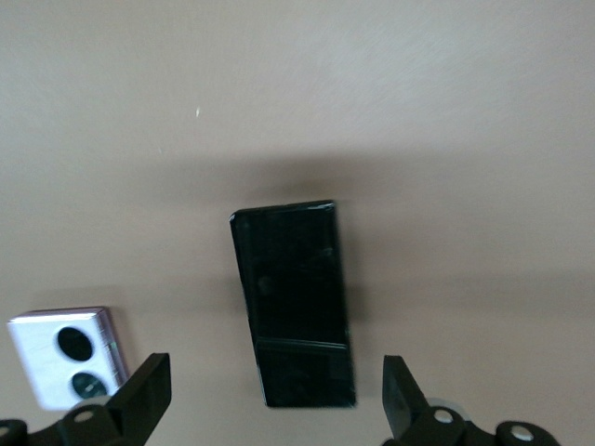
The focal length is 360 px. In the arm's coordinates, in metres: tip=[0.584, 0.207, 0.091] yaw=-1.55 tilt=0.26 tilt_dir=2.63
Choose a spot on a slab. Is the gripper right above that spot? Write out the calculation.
Slab: at (293, 297)
Going straight down, the gripper lands at: (300, 285)
Error right in the picture ≈ -0.005 m
Error up in the picture ≈ -0.009 m
Picture right, in the arm's axes = (cos(yaw), sin(yaw)) = (cos(-1.55), sin(-1.55)) = (0.021, -1.000)
Picture up, in the arm's axes = (-sin(yaw), cos(yaw)) = (1.000, 0.021)
Move = error right × picture right + error up × picture up = -0.005 × (0.021, -1.000) + (-0.009) × (1.000, 0.021) = (-0.009, 0.005) m
Target = tip + move = (0.584, 0.207) + (-0.009, 0.005) = (0.575, 0.212) m
Distance to move = √((-0.009)² + 0.005²) = 0.010 m
Lined up (within 0.02 m)? 0.010 < 0.02, so yes
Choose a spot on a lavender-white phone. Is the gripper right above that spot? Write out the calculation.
Lavender-white phone: at (68, 359)
Going straight down, the gripper lands at: (300, 285)
Error right in the picture ≈ -0.186 m
Error up in the picture ≈ -0.072 m
Picture right, in the arm's axes = (cos(yaw), sin(yaw)) = (cos(-1.55), sin(-1.55)) = (0.021, -1.000)
Picture up, in the arm's axes = (-sin(yaw), cos(yaw)) = (1.000, 0.021)
Move = error right × picture right + error up × picture up = -0.186 × (0.021, -1.000) + (-0.072) × (1.000, 0.021) = (-0.076, 0.184) m
Target = tip + move = (0.584, 0.207) + (-0.076, 0.184) = (0.508, 0.391) m
Distance to move = √((-0.076)² + 0.184²) = 0.199 m
Lined up (within 0.02 m)? 0.199 ≥ 0.02, so no
